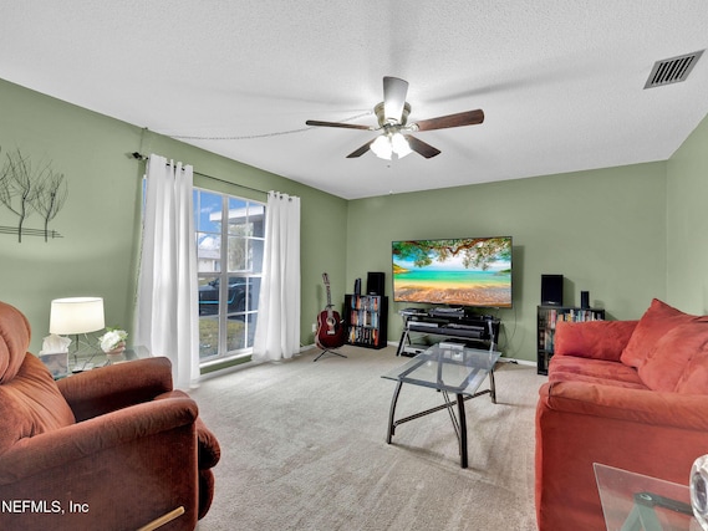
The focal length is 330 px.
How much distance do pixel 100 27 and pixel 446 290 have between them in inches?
162

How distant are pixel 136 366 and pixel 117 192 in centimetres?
182

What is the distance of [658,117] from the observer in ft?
8.57

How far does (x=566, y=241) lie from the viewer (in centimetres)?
410

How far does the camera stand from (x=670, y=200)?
3.51m

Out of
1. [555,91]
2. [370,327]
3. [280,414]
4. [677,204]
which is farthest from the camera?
[370,327]

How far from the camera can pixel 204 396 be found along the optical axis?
303 centimetres

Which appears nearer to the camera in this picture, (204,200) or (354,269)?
(204,200)

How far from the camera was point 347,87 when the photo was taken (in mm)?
2200

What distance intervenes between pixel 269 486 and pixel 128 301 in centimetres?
207

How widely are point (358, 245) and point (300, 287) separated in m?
1.38

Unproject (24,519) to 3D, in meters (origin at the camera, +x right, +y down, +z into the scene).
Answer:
(-0.99, 0.76, 0.99)

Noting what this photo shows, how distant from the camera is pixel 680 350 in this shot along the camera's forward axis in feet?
6.04

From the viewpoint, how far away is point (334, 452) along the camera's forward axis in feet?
6.99

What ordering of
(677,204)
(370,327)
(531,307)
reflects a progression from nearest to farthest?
(677,204)
(531,307)
(370,327)

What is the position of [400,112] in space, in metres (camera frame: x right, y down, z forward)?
(0.28, -0.94, 2.04)

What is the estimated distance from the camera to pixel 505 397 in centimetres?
308

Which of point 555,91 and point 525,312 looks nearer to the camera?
point 555,91

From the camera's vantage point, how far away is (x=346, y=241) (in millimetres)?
5690

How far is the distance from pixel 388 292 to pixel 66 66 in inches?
171

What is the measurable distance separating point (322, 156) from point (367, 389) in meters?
2.45

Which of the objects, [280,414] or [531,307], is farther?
[531,307]

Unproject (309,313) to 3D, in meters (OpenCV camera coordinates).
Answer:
(-0.66, 0.71, 4.89)
